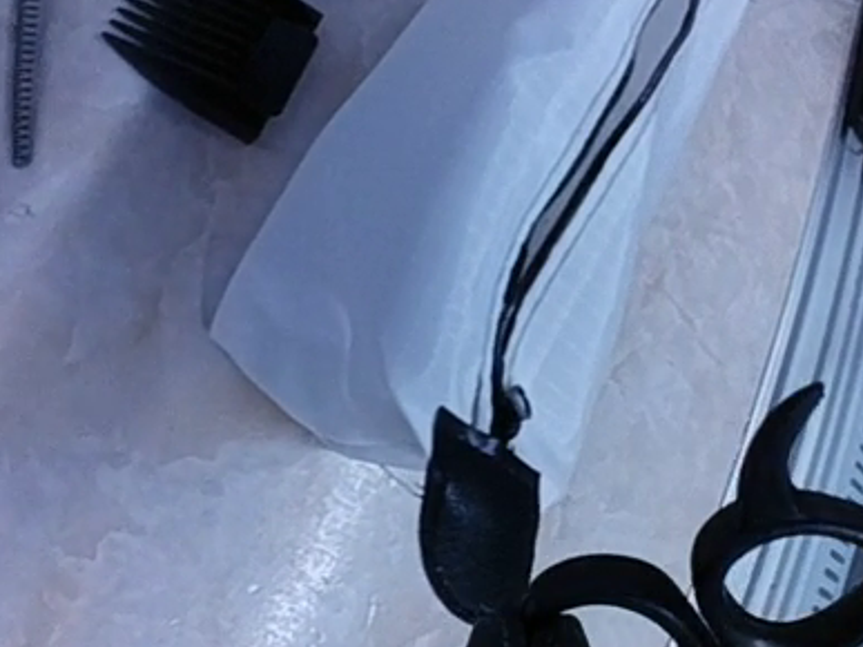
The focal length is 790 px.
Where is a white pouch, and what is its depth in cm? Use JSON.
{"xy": [440, 259], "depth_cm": 15.5}
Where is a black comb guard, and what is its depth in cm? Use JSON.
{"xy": [217, 36], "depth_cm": 22.2}
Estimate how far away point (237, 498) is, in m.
0.22
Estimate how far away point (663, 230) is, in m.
0.34
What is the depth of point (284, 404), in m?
0.21
